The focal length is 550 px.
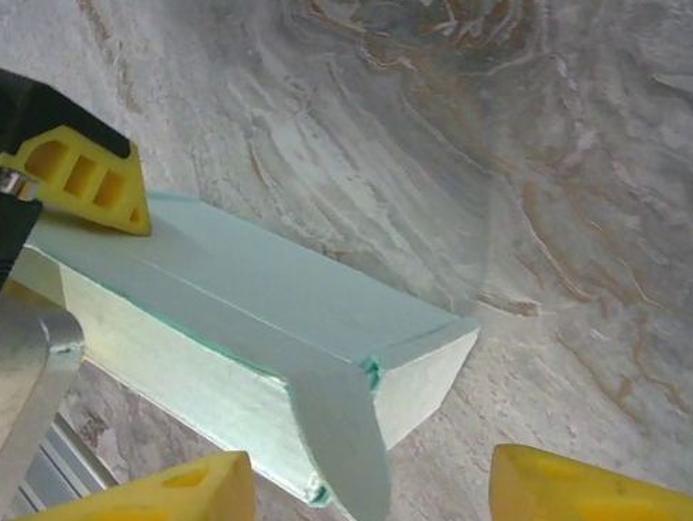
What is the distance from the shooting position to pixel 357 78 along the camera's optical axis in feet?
0.83

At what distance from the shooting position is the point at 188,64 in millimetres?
295

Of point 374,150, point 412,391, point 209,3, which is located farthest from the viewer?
point 209,3

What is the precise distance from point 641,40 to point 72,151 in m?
0.20

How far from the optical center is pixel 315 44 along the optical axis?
26.5 centimetres

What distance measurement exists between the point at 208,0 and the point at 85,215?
0.595 feet

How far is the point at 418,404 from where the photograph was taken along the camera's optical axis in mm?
189

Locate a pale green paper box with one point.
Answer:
(264, 302)

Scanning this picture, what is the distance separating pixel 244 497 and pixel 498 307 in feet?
0.51

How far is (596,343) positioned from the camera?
0.20 metres

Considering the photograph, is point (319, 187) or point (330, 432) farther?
point (319, 187)

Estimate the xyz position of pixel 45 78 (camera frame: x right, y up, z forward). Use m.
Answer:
(-0.182, 0.110, 0.339)

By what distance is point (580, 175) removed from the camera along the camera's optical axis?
212mm

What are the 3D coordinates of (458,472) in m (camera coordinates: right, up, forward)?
(0.046, -0.087, 0.223)

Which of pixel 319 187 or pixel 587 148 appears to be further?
pixel 319 187

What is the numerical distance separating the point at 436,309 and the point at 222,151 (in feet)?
0.45

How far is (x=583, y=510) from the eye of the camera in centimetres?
6.9

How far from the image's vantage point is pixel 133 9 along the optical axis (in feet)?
1.03
